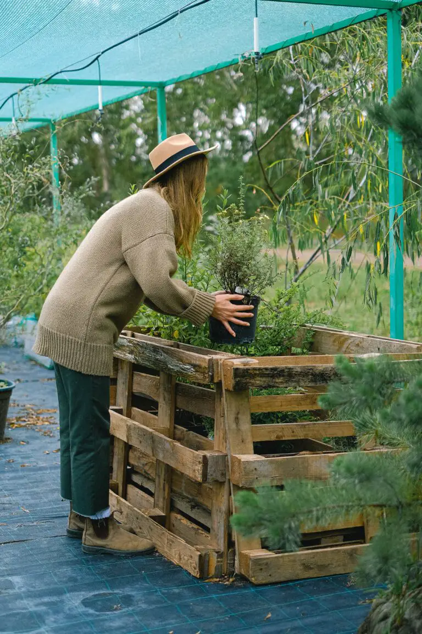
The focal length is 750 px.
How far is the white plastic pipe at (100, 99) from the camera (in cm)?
522.3
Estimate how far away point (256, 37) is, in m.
3.51
